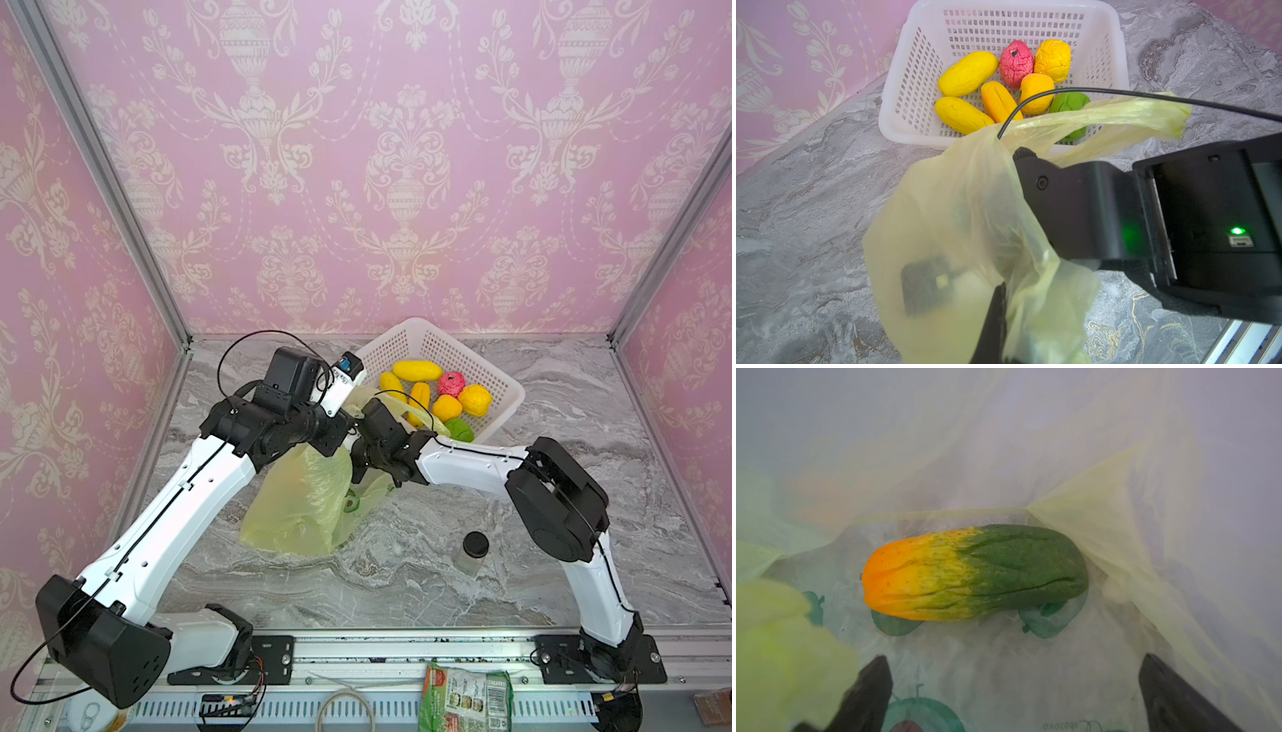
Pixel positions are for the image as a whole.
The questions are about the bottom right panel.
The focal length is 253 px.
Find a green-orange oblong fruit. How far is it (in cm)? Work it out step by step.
Position in the image: (975, 572)
Opposite edges: (865, 591), (1079, 552)
Size in the image = sqrt((1079 - 865)^2 + (591 - 552)^2) = 218 px
Real size ≈ 12.6 cm
Distance from the camera = focal length * real size / size in the image = 253 * 12.6 / 218 = 14.6 cm
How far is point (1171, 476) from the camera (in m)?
0.203
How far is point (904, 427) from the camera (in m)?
0.219
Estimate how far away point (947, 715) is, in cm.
14.1
